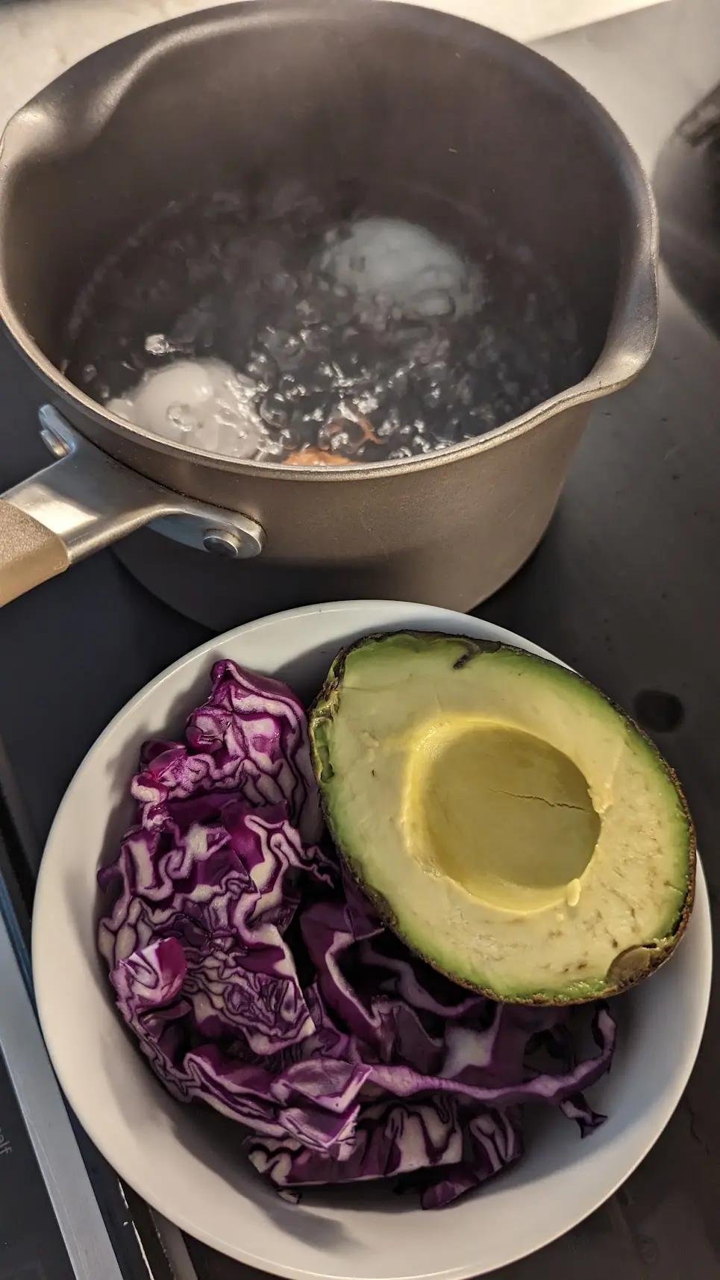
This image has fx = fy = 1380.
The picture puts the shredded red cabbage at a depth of 35 centimeters.
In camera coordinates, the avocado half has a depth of 34 centimeters.
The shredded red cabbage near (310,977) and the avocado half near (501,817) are 6 centimeters apart.
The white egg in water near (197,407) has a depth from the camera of 40 centimeters.
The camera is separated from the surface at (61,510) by 33 centimeters.
